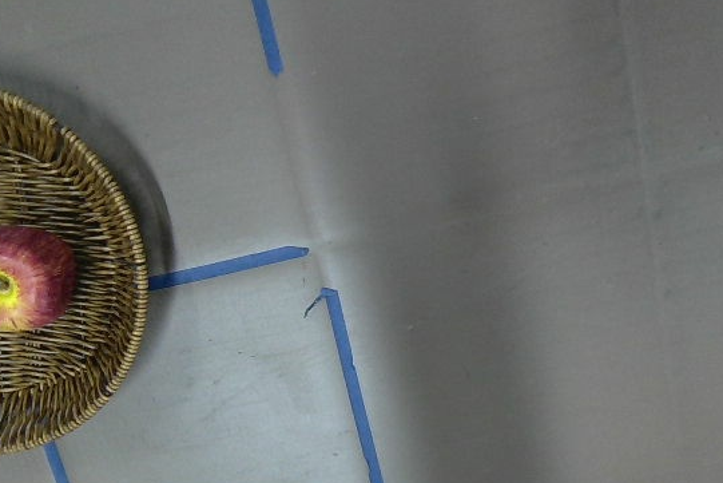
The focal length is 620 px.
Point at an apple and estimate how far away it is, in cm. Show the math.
Pixel: (16, 269)
Edges: (17, 226), (17, 329)
Apparent size = 329 - 226 = 103 px
Real size ~ 6.5 cm
Depth = focal length * real size / apparent size = 620 * 6.5 / 103 = 39.1 cm
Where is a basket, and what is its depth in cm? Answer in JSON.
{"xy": [31, 385], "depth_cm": 45.6}
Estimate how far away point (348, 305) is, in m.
0.455
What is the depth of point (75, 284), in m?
0.438
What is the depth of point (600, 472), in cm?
48.6
